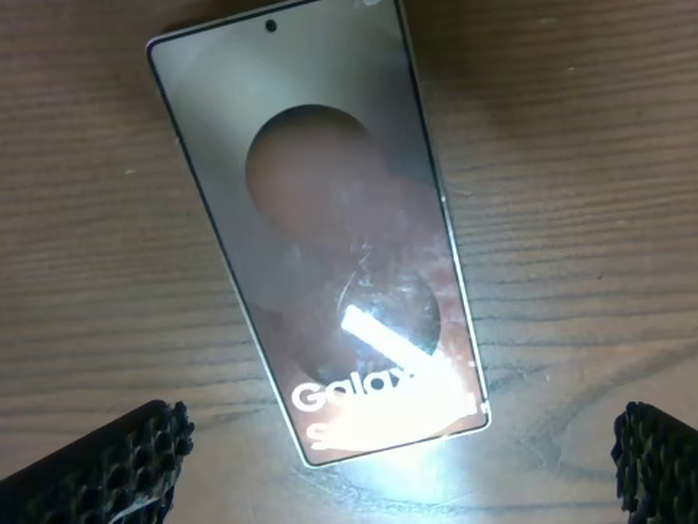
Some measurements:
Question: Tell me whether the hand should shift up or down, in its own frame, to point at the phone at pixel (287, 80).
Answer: up

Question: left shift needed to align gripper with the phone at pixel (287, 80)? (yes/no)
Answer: yes

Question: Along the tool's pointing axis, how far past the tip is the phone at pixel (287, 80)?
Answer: approximately 79 mm

